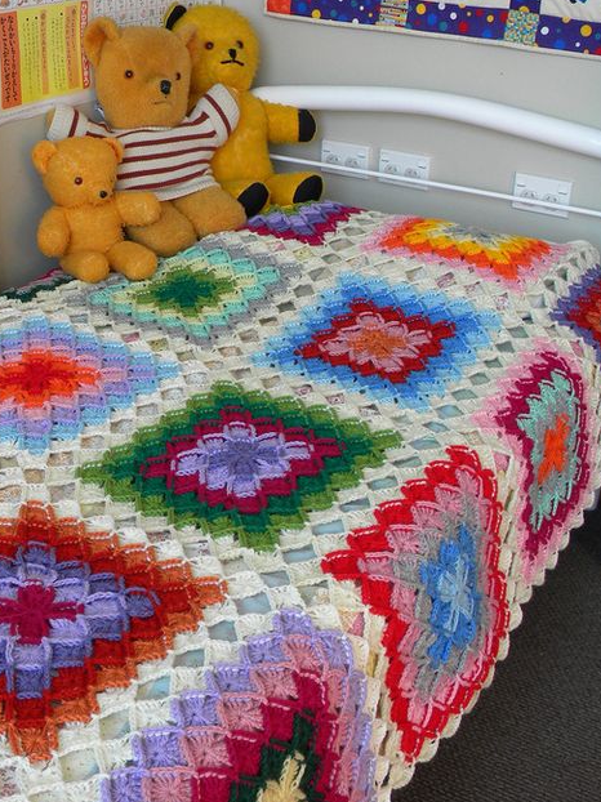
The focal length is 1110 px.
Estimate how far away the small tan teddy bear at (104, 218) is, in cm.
195.9
